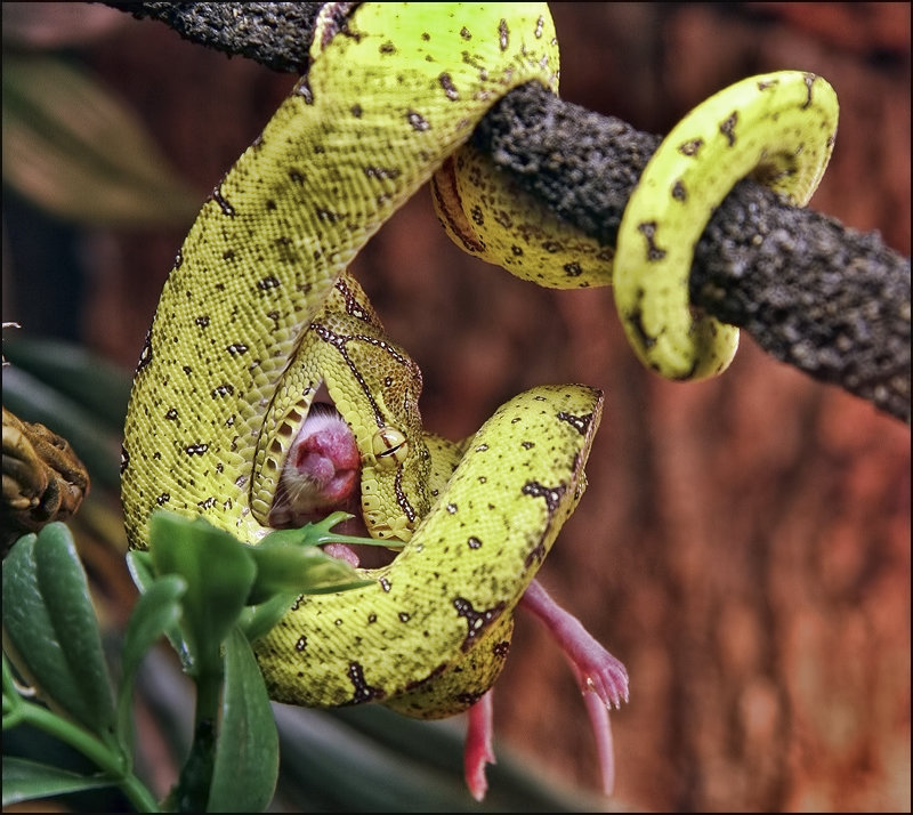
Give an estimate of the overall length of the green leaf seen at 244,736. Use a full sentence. Lengthwise, the green leaf seen at 244,736 comes in at around 1 inch.
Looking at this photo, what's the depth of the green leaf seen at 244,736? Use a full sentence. In camera coordinates, the green leaf seen at 244,736 has a depth of 8 inches.
